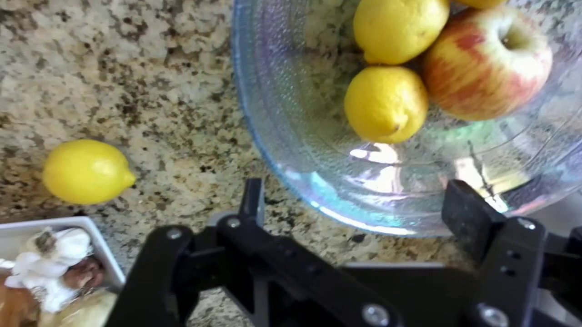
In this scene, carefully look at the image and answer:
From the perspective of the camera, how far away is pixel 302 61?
0.28 meters

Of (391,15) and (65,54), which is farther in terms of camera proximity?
(65,54)

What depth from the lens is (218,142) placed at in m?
0.33

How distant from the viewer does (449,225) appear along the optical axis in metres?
0.15

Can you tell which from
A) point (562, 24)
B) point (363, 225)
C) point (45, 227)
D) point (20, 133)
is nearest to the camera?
point (363, 225)

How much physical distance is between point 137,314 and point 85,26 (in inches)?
10.38

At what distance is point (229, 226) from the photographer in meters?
0.11

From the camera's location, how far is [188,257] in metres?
0.10

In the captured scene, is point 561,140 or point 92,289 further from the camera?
point 92,289

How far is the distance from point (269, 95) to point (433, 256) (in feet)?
1.12

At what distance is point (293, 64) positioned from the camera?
246 mm

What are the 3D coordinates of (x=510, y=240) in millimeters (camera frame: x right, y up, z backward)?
(66, -23, -101)

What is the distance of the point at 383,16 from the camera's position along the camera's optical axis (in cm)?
22.1

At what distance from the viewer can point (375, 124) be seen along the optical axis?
24.6cm

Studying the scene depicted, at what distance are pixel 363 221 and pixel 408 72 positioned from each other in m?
0.12

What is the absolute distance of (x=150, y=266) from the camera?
3.63 inches

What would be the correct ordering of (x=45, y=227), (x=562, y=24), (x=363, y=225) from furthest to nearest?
(x=45, y=227), (x=562, y=24), (x=363, y=225)

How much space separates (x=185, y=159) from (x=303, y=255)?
0.27 meters

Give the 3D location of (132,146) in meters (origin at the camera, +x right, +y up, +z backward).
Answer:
(-0.155, 0.017, -0.321)

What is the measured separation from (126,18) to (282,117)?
14.7cm

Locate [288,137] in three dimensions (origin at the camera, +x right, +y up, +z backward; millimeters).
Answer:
(-4, 20, -242)

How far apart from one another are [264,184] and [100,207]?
17.8cm

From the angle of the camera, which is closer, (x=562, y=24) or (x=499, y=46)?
(x=499, y=46)
